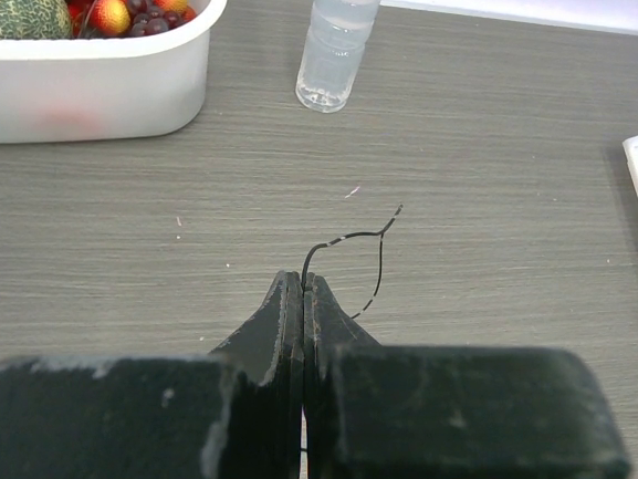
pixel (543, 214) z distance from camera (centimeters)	51.3
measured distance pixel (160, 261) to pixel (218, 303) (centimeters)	6.7
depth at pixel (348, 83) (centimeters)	49.4
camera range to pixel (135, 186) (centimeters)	42.9
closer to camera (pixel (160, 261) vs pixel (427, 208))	pixel (160, 261)
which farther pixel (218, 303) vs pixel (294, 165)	pixel (294, 165)
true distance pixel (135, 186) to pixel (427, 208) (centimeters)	30.9
